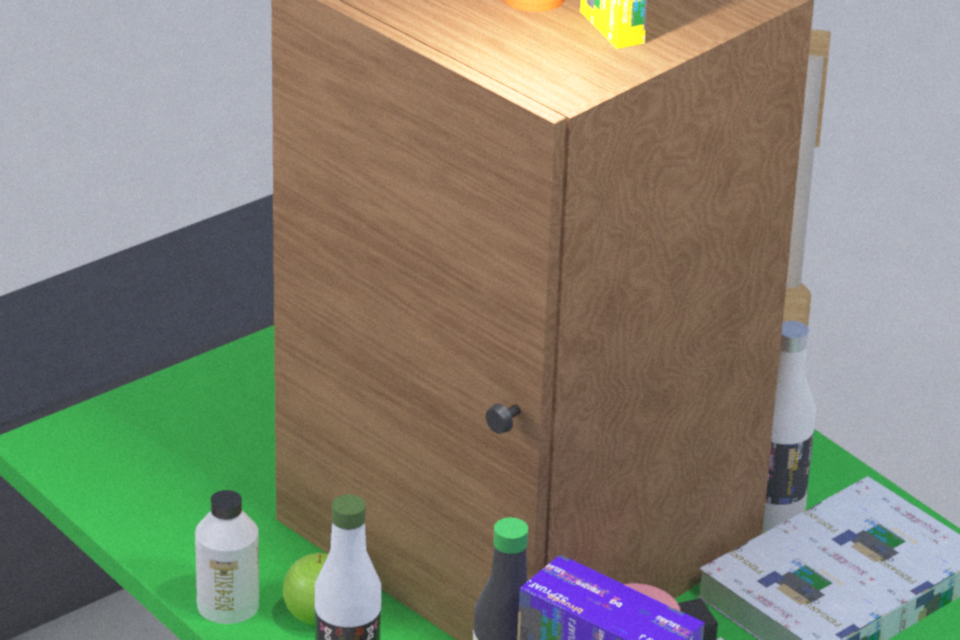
(1) Tell me how far into the scene the bottle @ x=790, y=431 sits, measured from the camera.
A. 16.4 m
B. 9.4 m
C. 5.4 m
D. 3.1 m
Solution: D
(2) Please report the distance between the lens and point x=688, y=286.
A. 1.3 m
B. 6.2 m
C. 2.9 m
D. 0.6 m
Solution: C
(3) How far off is point x=449, y=22 from whoever took this picture?
A. 1.5 m
B. 5.3 m
C. 2.8 m
D. 10.1 m
Solution: C
(4) Estimate depth: point x=471, y=156.
A. 4.3 m
B. 2.7 m
Solution: B
